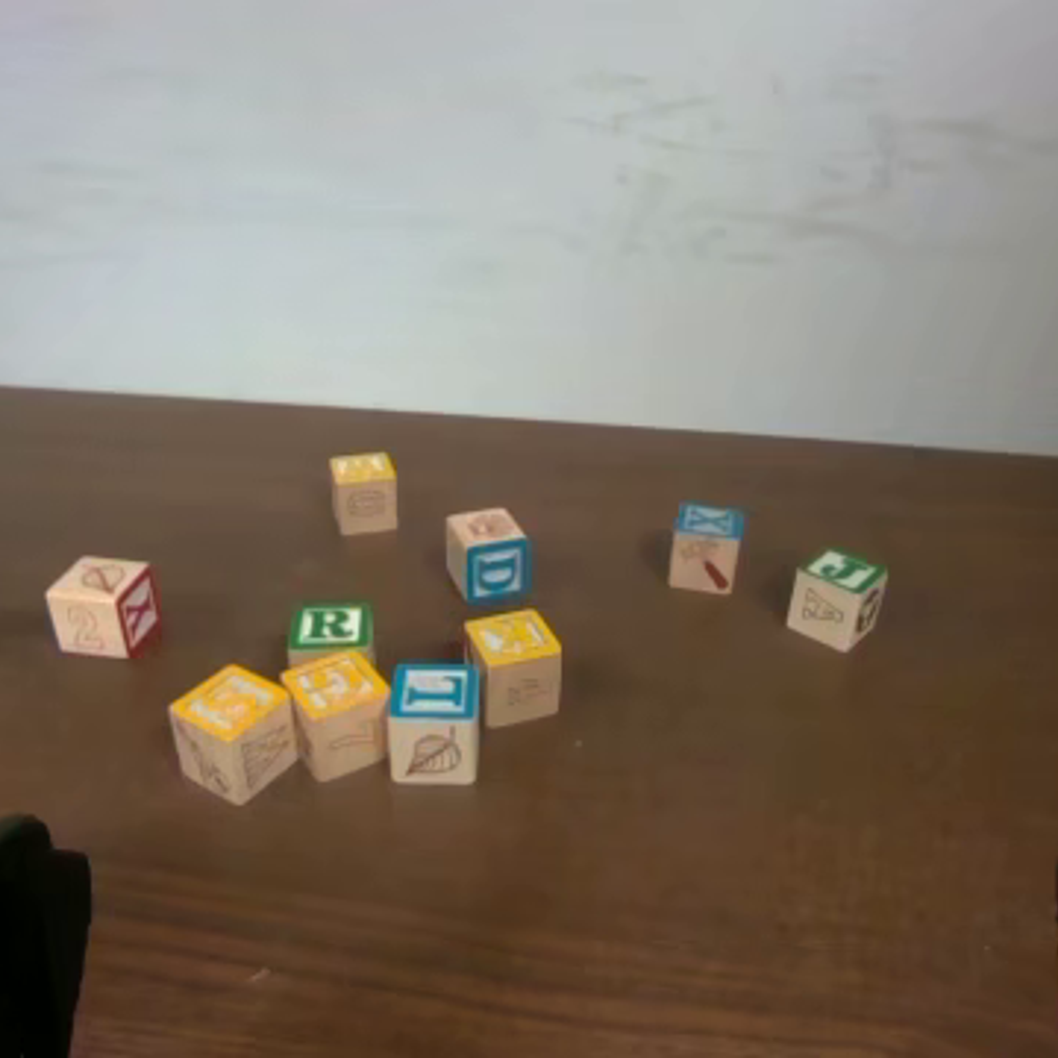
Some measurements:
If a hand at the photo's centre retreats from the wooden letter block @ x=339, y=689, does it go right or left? right
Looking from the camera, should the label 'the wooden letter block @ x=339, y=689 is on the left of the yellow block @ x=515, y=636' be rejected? no
